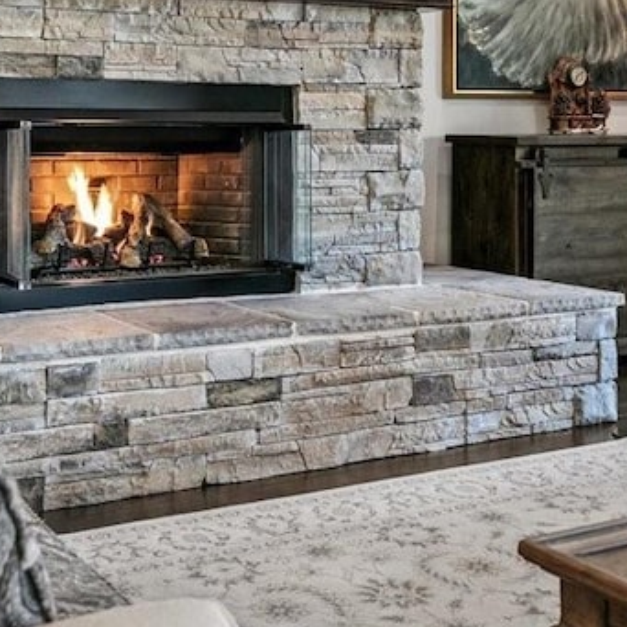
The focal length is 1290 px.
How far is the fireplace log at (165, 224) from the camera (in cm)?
434.0
